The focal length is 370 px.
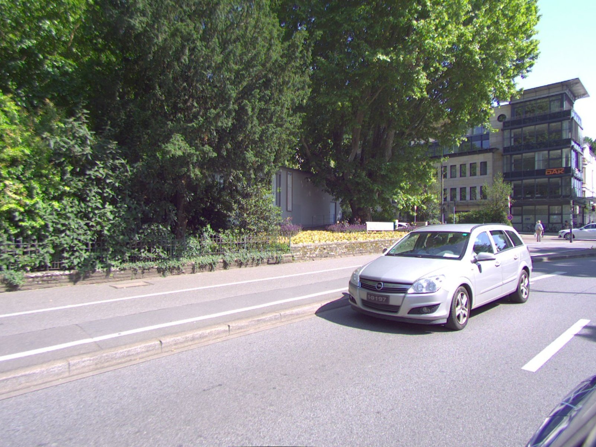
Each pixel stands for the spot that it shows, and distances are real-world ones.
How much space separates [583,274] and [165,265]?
37.5ft

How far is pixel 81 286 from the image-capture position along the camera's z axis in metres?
7.52

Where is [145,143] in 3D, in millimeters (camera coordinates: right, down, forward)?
(-3778, -1898, 8883)

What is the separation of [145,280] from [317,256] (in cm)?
666

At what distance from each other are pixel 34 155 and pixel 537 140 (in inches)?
2173

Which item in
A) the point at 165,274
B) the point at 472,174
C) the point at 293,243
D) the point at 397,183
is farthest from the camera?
the point at 472,174

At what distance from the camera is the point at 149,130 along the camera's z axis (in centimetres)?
888

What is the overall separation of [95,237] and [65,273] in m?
1.19

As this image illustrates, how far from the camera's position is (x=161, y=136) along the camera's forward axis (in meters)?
9.05

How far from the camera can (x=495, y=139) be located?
5314 centimetres

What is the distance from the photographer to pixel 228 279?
8716mm

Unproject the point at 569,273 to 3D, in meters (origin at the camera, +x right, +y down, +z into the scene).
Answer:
(7.71, 1.38, 11.06)

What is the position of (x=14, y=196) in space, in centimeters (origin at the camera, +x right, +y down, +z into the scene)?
(-567, -51, 706)

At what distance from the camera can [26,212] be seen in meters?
7.36

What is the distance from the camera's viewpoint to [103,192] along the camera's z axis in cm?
829

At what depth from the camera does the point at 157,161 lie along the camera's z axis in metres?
8.98

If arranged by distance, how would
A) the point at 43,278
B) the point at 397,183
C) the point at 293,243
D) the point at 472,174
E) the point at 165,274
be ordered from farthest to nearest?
the point at 472,174, the point at 397,183, the point at 293,243, the point at 165,274, the point at 43,278

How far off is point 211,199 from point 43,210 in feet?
19.1

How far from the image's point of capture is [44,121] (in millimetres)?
8363

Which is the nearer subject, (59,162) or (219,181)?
(59,162)

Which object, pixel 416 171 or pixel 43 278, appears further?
pixel 416 171

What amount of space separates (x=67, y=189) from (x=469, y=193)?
55502mm
